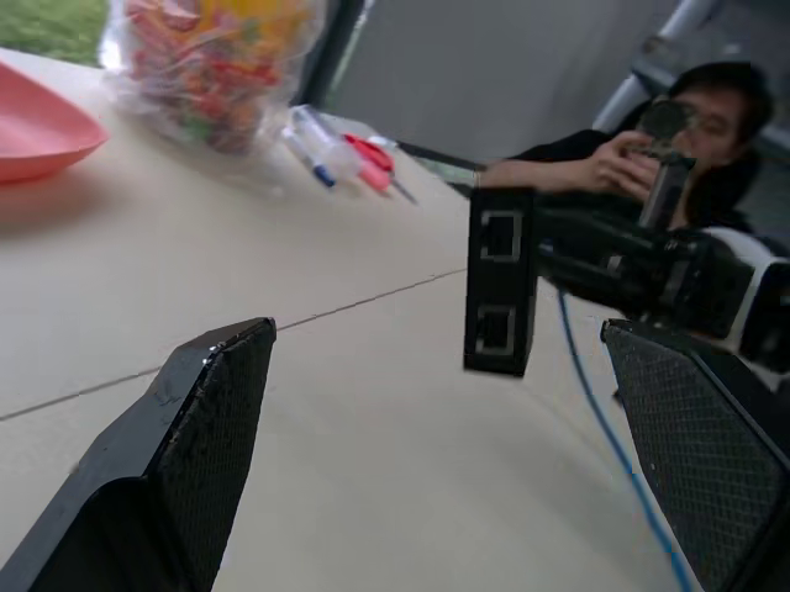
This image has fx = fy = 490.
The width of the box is 2.2 cm.
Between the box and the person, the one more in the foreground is the box.
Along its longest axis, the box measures 6.0 cm.
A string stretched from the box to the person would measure 106.1 cm.
